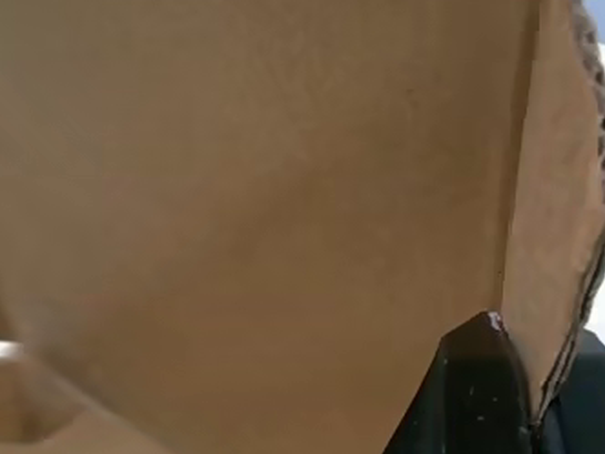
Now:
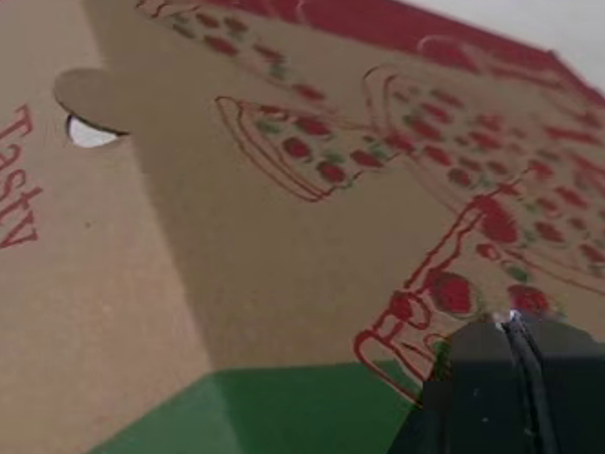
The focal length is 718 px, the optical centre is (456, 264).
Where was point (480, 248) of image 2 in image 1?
out of view
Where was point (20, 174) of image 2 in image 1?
out of view
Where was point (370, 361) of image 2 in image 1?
out of view
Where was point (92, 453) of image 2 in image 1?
out of view
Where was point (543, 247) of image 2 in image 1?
out of view
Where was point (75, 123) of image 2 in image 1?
out of view
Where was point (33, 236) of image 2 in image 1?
out of view
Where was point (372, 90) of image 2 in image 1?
out of view
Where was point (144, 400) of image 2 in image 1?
out of view
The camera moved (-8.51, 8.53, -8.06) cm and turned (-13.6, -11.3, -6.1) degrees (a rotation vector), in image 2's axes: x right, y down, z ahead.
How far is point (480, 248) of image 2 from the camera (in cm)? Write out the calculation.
Same point in image 1: out of view, so can't triangulate
Depth ≈ 15.4 cm
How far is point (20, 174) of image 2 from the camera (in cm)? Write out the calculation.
Same point in image 1: out of view, so can't triangulate
Depth ≈ 12.6 cm
